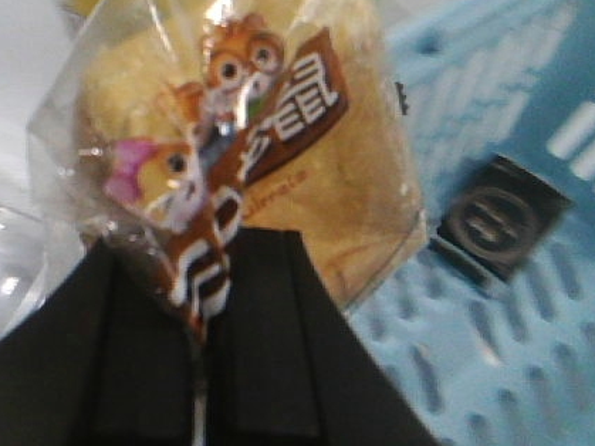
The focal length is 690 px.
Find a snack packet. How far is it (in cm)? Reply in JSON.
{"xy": [223, 98], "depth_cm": 10.8}
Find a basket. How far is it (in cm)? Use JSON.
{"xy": [533, 378], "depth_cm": 39.0}
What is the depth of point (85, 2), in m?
0.39
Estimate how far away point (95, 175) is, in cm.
10.5
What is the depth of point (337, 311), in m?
0.09
